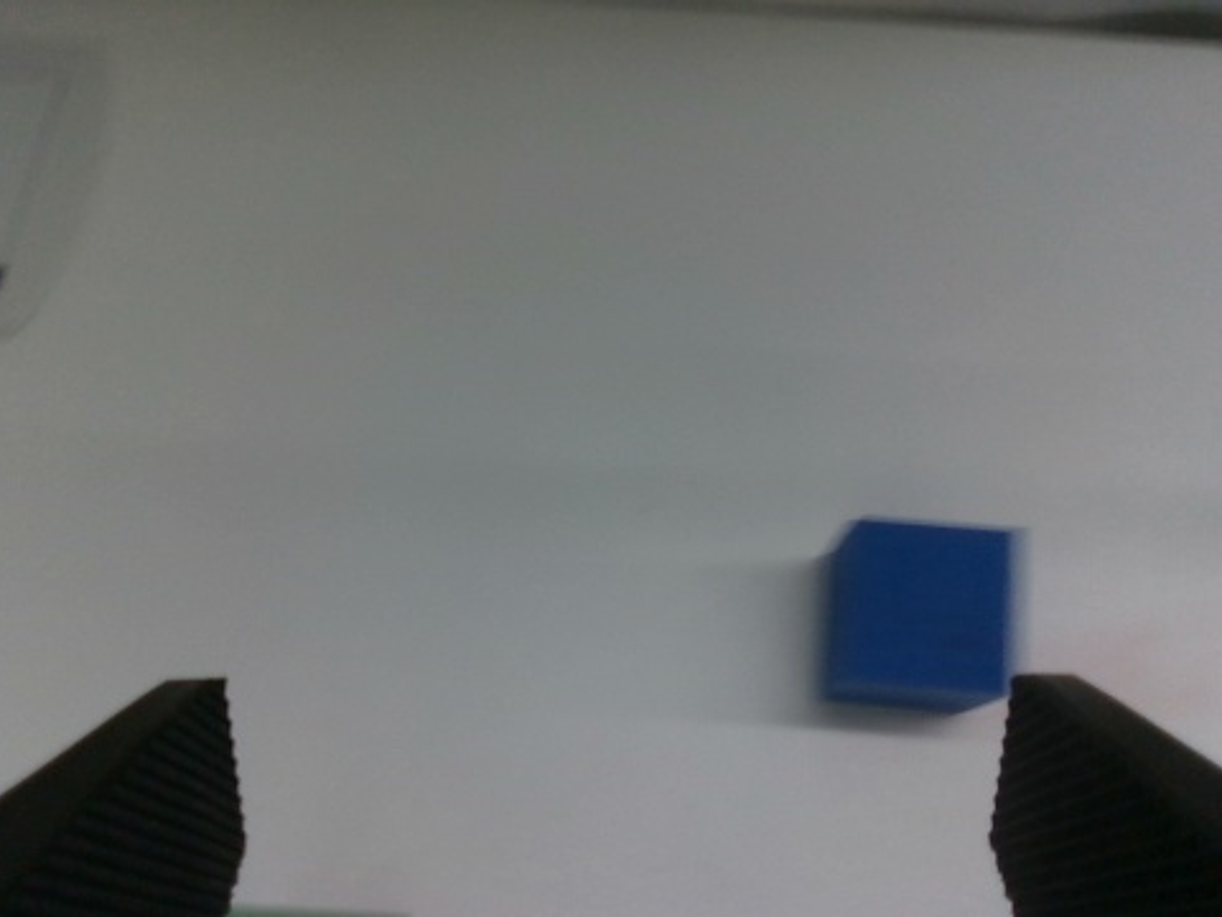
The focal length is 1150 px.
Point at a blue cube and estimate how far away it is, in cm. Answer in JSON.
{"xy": [917, 589], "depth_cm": 35.0}
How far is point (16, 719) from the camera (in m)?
0.374
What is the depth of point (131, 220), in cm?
44.8
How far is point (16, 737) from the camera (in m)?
0.372
